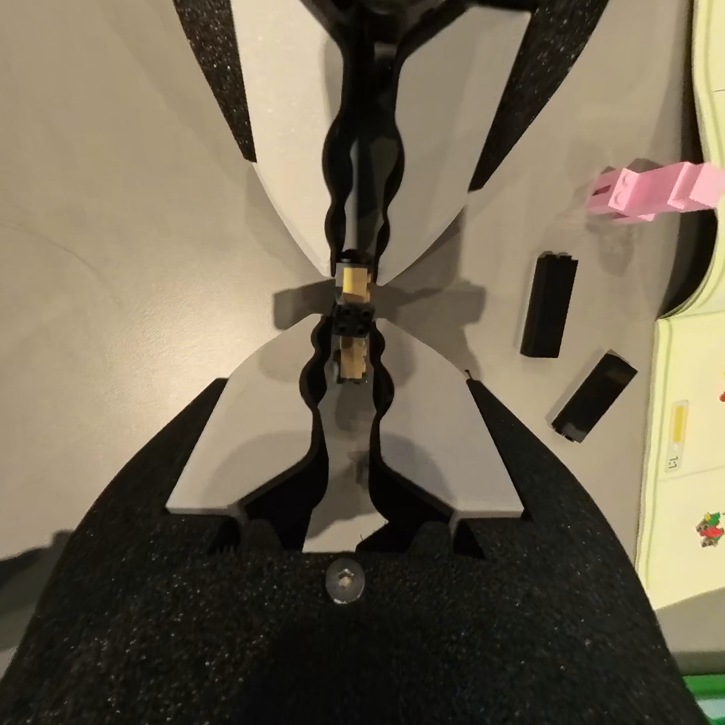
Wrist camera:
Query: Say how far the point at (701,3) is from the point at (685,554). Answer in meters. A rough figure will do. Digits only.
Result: 0.30
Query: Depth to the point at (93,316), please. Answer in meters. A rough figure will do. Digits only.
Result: 0.14
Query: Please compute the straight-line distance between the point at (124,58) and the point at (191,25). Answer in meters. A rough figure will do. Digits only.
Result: 0.07
